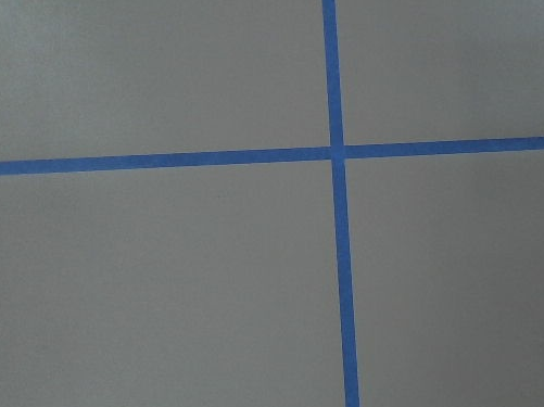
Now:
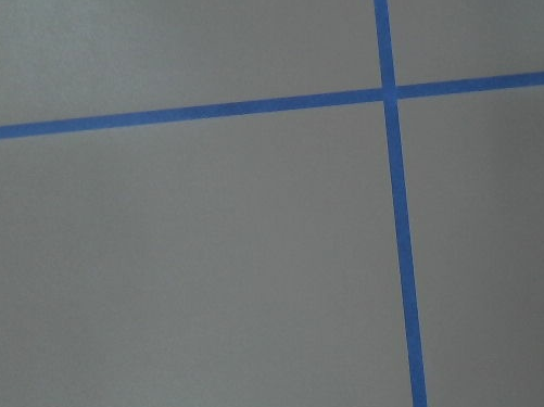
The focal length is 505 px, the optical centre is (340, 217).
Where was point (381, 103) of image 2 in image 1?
[329, 161]
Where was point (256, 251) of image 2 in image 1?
[198, 305]
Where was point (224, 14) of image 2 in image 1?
[175, 64]
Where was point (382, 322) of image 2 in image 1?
[322, 380]
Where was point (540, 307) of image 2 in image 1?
[475, 367]
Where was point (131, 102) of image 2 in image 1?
[74, 147]
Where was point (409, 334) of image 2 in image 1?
[348, 392]
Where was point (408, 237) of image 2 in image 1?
[351, 295]
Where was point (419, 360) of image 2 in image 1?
out of view
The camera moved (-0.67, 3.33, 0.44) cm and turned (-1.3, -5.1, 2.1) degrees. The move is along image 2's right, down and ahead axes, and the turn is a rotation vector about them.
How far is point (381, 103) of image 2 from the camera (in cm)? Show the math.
In image 1: (329, 161)
Lens distortion: small
Corrected for the turn = (329, 161) rotated by (1.3, 5.1, -2.1) degrees = (372, 149)
Disparity in y = 149 − 103 = 46 px
Pixels from centre = 149 − 217 = -68 px
Depth = (focal length × move down − pixels from centre × move ahead) / disparity = (505 × 3.33 − (-68) × 0.44) / 46 = (1681.65 − (-29.92)) / 46 = 1711.57 / 46 = 37.2 cm
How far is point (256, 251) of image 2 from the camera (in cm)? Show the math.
In image 1: (198, 305)
Lens distortion: small
Corrected for the turn = (198, 305) rotated by (1.3, 5.1, -2.1) degrees = (249, 296)
Disparity in y = 296 − 251 = 45 px
Pixels from centre = 296 − 217 = 79 px
Depth = (focal length × move down − pixels from centre × move ahead) / disparity = (505 × 3.33 − 79 × 0.44) / 45 = (1681.65 − 34.76) / 45 = 1646.89 / 45 = 36.6 cm
